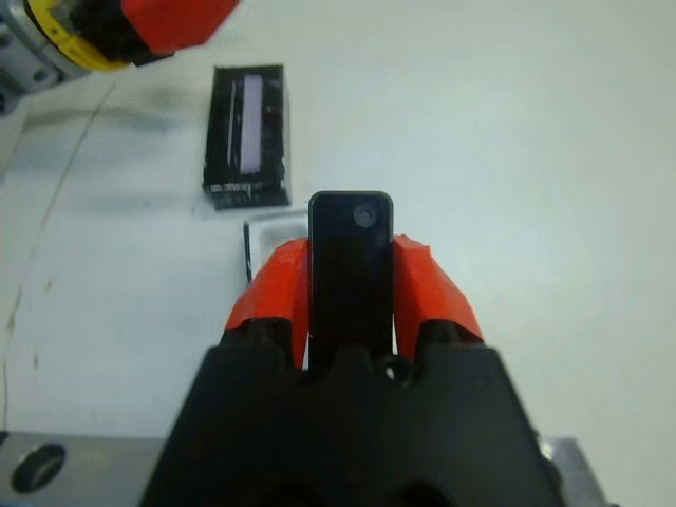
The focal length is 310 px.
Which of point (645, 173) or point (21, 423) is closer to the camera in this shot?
point (21, 423)

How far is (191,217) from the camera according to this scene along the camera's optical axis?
22.3 cm

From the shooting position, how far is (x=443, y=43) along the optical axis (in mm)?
289

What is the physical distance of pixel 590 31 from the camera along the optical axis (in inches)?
11.84

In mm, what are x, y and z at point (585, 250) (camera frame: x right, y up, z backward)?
(164, 16, -217)

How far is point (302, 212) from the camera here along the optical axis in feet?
0.657

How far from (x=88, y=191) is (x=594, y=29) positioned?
47.7cm

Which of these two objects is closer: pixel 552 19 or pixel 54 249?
pixel 54 249

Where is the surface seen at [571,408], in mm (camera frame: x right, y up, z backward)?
(130, -78, -181)

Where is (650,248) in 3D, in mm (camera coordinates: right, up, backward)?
(212, 17, -218)

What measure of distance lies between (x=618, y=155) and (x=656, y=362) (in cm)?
16.1

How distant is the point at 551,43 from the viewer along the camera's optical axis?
29.2 centimetres

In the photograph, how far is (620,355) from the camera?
0.630ft

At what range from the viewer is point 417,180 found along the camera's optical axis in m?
0.236

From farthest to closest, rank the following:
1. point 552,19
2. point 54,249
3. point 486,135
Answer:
1. point 552,19
2. point 486,135
3. point 54,249

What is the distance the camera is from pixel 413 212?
22.6 cm

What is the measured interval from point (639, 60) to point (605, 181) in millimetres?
163

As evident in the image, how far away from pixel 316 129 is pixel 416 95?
9.1 cm

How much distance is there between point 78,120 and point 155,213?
121mm

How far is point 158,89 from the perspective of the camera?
0.872 feet

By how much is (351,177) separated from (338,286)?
0.483 ft

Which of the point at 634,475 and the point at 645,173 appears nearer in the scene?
the point at 634,475

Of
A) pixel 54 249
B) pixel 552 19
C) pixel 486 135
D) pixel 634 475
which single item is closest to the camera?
pixel 634 475
